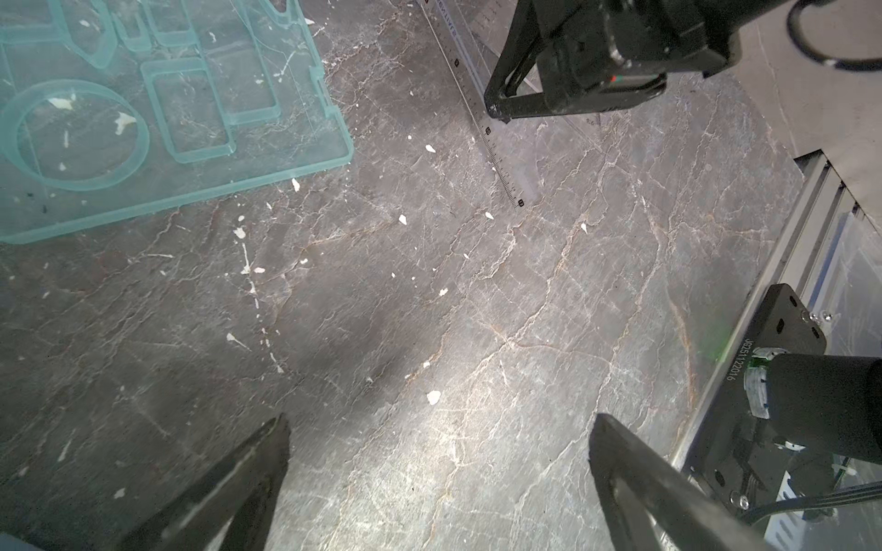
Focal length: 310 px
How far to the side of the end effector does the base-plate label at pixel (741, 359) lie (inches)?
9.6 inches to the right

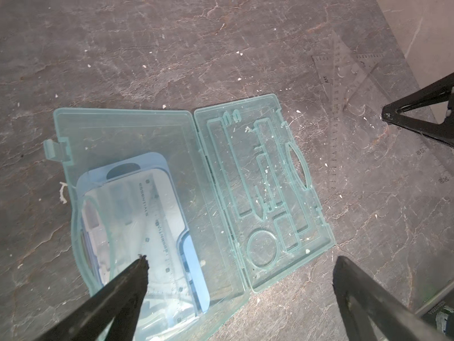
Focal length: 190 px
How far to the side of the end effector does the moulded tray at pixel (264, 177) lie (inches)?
1.5 inches to the right

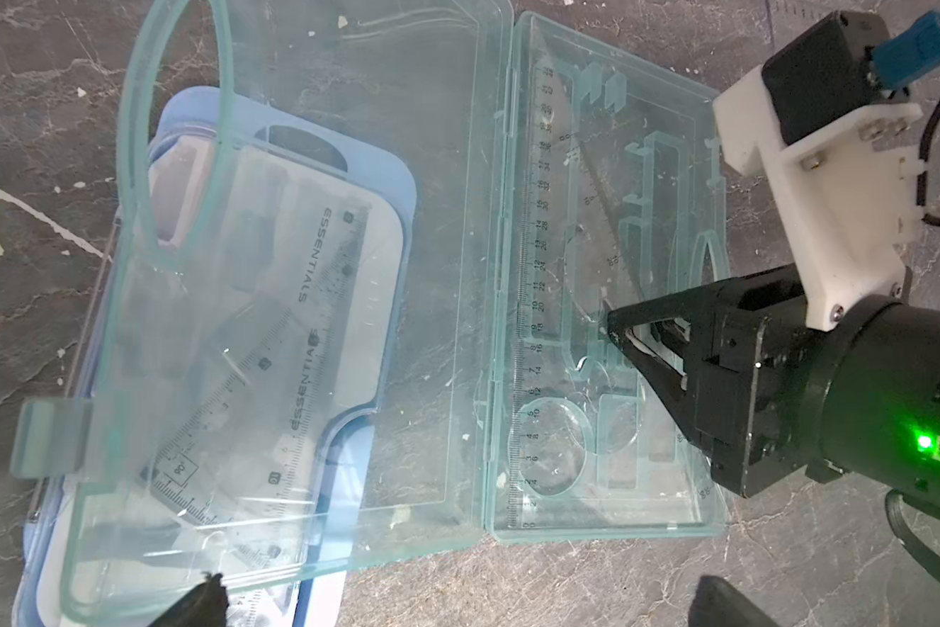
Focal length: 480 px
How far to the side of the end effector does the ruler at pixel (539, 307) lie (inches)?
1.7 inches to the right

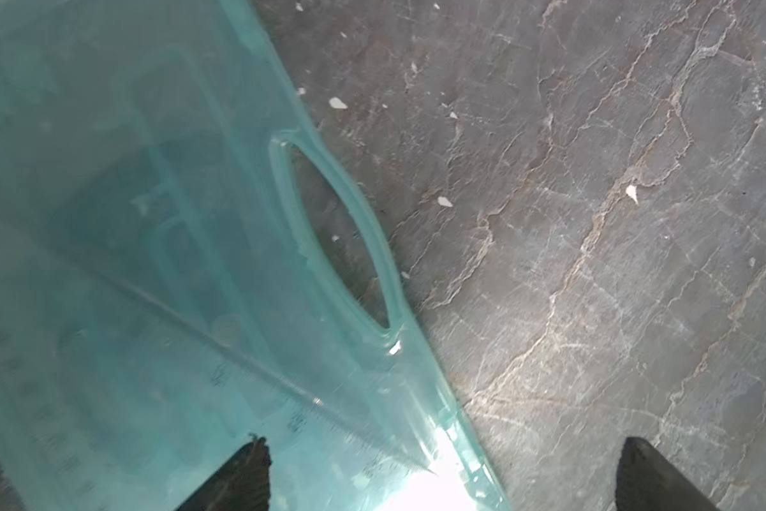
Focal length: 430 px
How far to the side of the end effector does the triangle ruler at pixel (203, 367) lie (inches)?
3.7 inches to the left

